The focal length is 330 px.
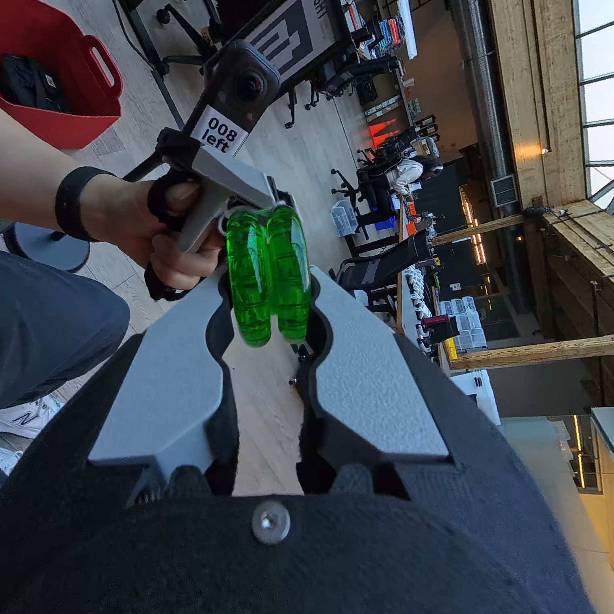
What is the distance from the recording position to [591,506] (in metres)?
4.55

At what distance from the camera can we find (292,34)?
57.2cm

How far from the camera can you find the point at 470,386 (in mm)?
4106

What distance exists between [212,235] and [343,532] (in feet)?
0.67

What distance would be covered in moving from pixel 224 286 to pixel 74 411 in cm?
5.9

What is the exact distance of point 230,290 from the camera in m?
0.12

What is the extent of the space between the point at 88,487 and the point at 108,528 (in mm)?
12

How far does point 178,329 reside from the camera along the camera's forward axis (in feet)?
0.30

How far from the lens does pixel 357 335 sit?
0.10m

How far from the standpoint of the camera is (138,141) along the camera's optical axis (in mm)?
1397

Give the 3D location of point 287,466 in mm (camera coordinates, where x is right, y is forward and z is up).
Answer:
(-128, 1959, -932)

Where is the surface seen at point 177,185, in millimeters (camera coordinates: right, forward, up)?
(-76, 181, 71)

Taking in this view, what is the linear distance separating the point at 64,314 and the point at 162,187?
15.07 inches

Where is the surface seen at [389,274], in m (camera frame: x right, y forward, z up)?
(0.510, 2.146, 0.211)

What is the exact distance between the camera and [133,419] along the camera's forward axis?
0.222 feet

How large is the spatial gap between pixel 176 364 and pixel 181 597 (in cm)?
4.8

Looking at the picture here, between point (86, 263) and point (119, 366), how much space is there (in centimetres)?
124.4

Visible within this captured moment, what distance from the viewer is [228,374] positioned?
0.269 ft
